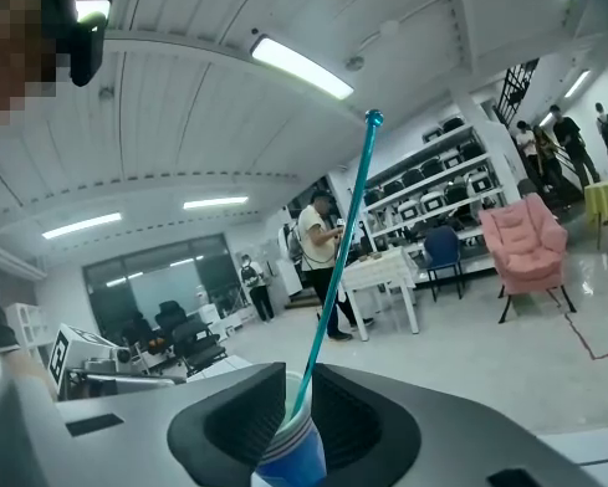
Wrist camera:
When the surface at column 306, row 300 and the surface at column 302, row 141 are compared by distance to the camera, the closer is the surface at column 302, row 141.
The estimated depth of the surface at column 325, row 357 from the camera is one hundred sixty-six centimetres.
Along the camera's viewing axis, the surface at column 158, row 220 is three hundred forty-five centimetres out.
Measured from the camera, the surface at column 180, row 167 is two hundred forty-three centimetres away.
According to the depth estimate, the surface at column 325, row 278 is two hundred one centimetres from the camera.
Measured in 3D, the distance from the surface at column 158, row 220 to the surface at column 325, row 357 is four hundred eleven centimetres.
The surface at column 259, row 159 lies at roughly three hundred twelve centimetres from the camera.
